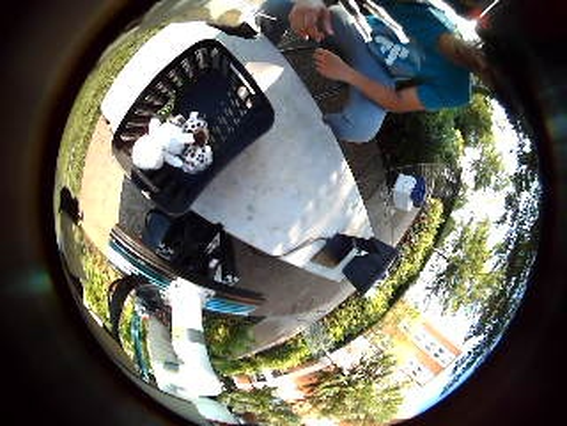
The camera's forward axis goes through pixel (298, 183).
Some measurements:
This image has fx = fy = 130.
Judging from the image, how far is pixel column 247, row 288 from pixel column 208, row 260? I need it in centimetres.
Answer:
My estimate is 100.3 centimeters.
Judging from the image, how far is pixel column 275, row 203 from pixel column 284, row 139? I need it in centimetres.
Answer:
My estimate is 24.6 centimeters.
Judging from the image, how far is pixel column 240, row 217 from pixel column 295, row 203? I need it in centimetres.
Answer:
My estimate is 23.3 centimeters.
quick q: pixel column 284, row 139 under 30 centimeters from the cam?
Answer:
No.
